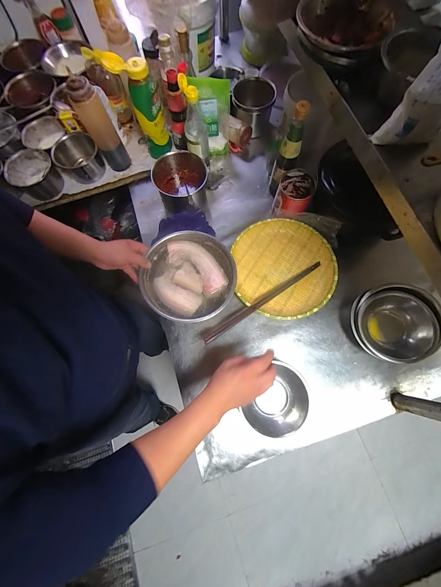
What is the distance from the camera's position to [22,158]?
0.694m

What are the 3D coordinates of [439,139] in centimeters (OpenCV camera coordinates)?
(41.5, -29.2, 43.2)

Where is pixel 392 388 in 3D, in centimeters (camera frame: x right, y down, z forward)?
(44.4, 24.4, 58.7)

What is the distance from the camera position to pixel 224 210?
732 mm

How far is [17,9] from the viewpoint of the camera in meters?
0.712

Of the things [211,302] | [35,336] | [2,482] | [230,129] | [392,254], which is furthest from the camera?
[230,129]

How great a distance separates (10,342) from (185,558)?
159.4 cm

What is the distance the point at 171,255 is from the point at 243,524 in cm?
139.8

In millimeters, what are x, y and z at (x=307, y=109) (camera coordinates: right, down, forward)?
(189, -402, 496)

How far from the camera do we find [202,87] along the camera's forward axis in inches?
23.94

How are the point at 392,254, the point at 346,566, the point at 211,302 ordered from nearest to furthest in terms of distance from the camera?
the point at 211,302 → the point at 392,254 → the point at 346,566

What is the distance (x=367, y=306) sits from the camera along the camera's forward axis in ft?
1.895

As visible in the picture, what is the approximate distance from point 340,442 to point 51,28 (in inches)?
82.27

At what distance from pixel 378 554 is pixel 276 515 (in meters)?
0.503

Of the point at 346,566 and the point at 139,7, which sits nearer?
the point at 139,7

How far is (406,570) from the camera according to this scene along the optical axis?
3.488 ft

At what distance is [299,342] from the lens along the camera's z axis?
61.7 centimetres

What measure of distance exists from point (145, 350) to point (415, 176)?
1306 mm

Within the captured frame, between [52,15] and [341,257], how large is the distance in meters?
1.206

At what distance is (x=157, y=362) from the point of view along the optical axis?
1.342 m

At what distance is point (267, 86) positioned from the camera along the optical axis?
28.54 inches

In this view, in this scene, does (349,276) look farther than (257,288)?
Yes

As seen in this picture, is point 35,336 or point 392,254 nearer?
point 35,336
